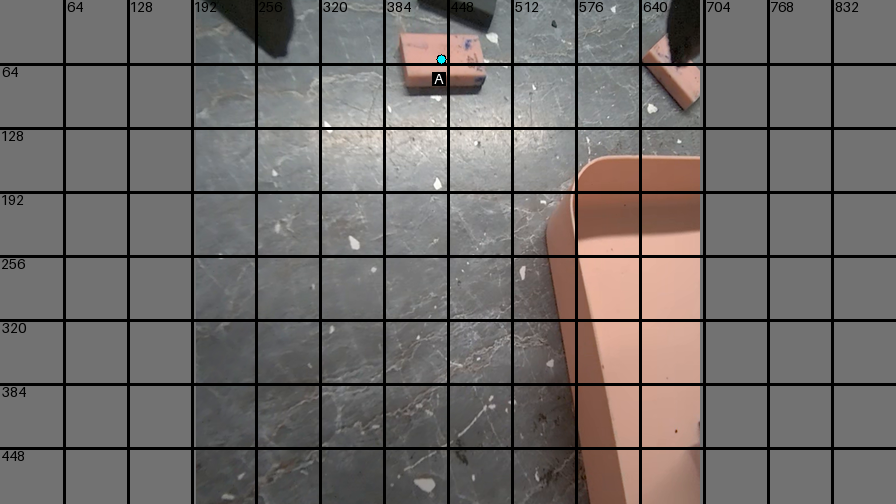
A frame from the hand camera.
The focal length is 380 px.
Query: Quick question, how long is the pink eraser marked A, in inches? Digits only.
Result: 1.8
